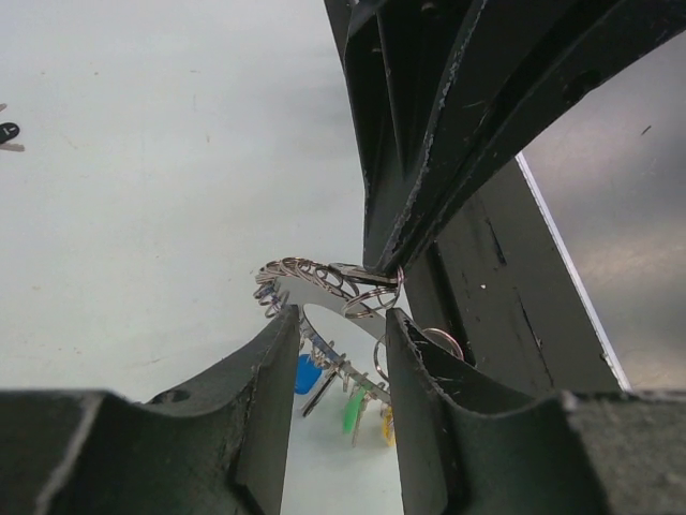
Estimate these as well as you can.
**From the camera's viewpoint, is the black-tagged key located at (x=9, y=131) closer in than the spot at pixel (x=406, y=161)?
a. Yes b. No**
b

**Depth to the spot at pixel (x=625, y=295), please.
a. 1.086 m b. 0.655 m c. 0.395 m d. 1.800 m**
c

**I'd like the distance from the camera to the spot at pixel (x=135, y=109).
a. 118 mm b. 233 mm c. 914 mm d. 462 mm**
d

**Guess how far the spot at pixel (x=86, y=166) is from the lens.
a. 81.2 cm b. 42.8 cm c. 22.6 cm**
b

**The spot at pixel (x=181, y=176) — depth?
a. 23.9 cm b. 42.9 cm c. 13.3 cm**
b

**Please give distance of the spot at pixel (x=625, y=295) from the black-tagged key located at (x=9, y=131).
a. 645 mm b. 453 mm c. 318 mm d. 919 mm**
a

